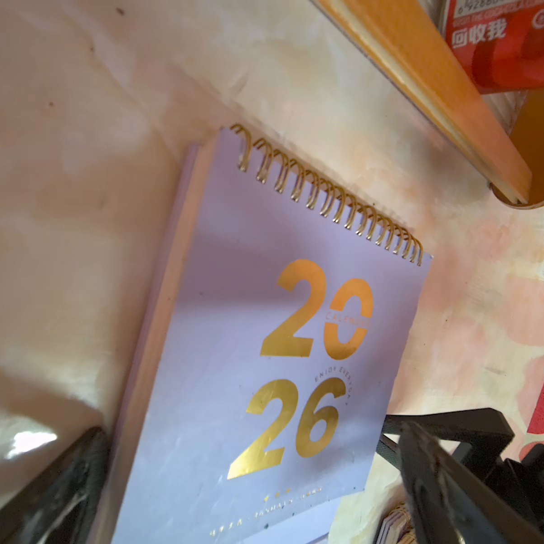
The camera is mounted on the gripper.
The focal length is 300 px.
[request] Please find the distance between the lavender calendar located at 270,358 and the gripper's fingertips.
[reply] 3.6 centimeters.
